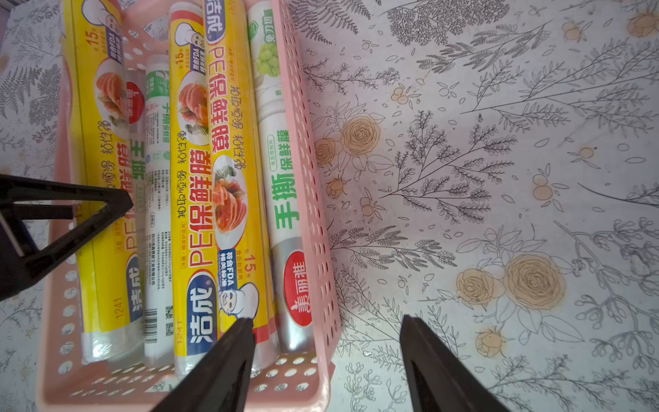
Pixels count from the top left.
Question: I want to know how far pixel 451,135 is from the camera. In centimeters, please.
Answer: 21.0 centimeters.

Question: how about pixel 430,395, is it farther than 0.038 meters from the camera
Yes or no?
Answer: Yes.

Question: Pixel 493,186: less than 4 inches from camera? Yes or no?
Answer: No.

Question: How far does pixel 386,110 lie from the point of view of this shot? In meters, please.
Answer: 0.230 meters.

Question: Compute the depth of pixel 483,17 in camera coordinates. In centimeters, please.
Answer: 21.8 centimeters.

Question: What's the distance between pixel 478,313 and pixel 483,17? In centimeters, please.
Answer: 24.9 centimeters.

